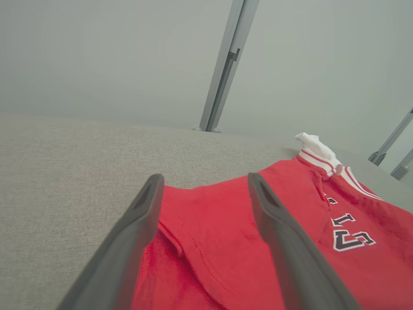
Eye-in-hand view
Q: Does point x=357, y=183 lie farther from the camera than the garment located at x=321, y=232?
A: Yes
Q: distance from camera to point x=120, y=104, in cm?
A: Approximately 57.3 cm
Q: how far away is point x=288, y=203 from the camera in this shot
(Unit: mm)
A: Approximately 244 mm
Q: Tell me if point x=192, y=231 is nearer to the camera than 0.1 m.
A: No
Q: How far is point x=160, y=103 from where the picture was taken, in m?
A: Approximately 0.610 m
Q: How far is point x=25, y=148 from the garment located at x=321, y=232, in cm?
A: Approximately 35.0 cm
